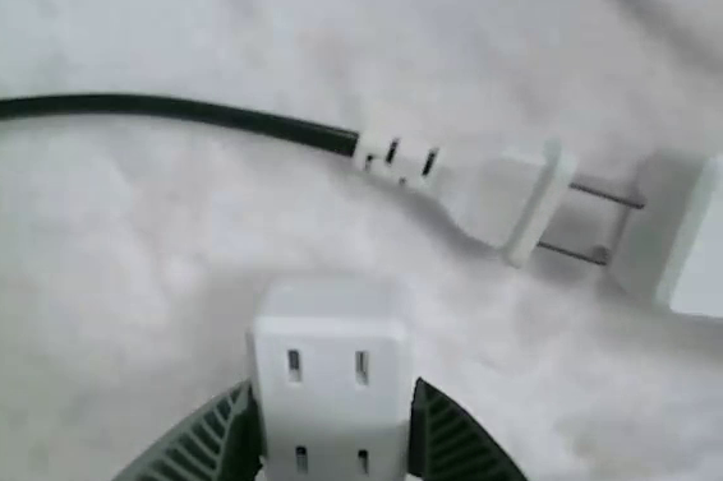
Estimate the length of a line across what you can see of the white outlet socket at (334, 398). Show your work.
Real span ~ 2.9 cm
Edges: (259, 403), (412, 394)
Apparent span = sqrt((412 - 259)**2 + (403 - 394)**2) = 153 px
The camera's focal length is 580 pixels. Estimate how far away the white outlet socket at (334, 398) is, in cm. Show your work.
Distance from the camera = focal length * real span / apparent span = 580 * 2.9 / 153 = 11.0 cm
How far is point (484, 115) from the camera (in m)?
0.114
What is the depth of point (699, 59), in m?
0.108
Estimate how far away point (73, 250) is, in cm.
13.0
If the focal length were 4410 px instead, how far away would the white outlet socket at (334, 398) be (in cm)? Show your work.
Distance from the camera = focal length * real span / apparent span = 4410 * 2.9 / 153 = 83.6 cm
